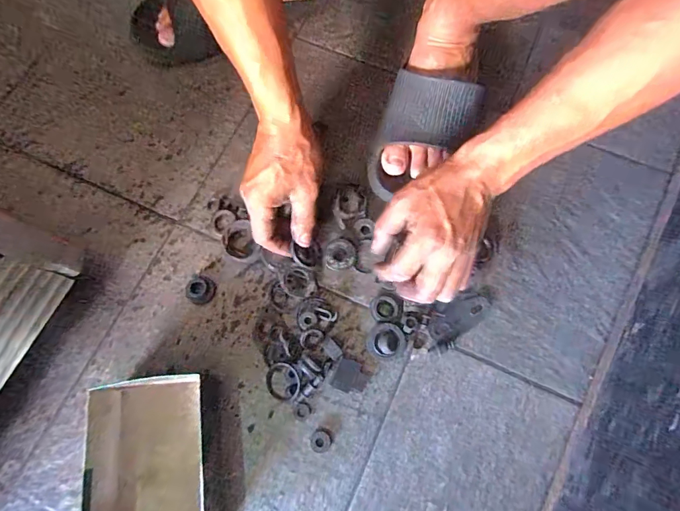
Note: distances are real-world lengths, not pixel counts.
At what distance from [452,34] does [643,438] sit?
39.0 cm

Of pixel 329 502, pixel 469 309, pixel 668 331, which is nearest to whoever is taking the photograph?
pixel 668 331

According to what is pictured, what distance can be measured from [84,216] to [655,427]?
1.846 ft

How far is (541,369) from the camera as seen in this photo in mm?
412

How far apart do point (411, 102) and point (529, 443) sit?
1.210 ft

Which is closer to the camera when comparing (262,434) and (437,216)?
(437,216)

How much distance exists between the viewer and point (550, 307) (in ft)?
1.41

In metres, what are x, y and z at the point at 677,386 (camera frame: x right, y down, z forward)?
(0.235, 0.091, 0.283)

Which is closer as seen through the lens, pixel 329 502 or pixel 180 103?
pixel 329 502

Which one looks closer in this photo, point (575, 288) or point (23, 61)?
point (575, 288)

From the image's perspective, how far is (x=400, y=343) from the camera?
1.362 ft

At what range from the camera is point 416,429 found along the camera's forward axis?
39.5cm

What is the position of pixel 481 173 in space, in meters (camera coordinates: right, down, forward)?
(0.124, -0.072, 0.355)

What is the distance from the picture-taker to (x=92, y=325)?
1.396ft

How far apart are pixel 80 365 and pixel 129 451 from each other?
10.3cm

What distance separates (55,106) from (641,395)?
690mm

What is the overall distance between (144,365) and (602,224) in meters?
0.52

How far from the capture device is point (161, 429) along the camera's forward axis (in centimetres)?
40.0

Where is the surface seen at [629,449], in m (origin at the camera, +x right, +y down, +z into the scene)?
(0.210, 0.141, 0.295)

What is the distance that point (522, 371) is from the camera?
1.353 ft

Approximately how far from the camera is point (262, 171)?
0.37 m

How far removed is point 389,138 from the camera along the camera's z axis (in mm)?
460

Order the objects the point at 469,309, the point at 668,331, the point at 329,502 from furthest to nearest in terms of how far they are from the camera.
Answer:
the point at 469,309
the point at 329,502
the point at 668,331
